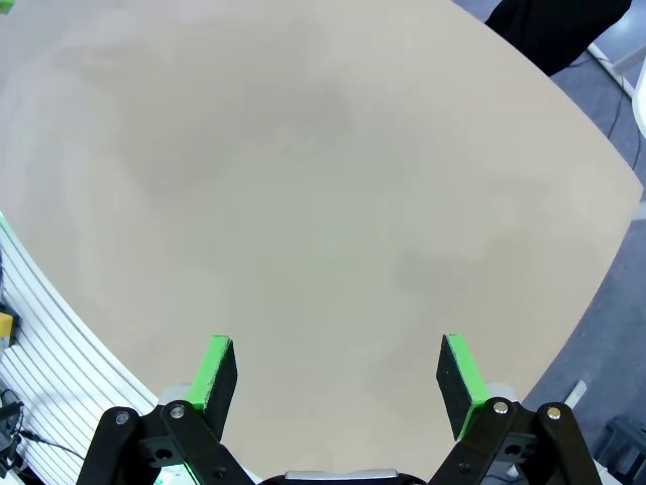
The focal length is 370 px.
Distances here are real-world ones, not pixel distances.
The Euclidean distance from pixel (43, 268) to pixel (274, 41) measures 40 centimetres.
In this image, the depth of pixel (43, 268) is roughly 38 centimetres.
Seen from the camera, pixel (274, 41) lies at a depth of 37 centimetres.
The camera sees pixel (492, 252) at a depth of 37 centimetres.
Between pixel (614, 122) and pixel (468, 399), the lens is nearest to pixel (468, 399).
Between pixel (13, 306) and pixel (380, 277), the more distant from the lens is pixel (13, 306).
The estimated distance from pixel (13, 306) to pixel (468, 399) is 78 centimetres.
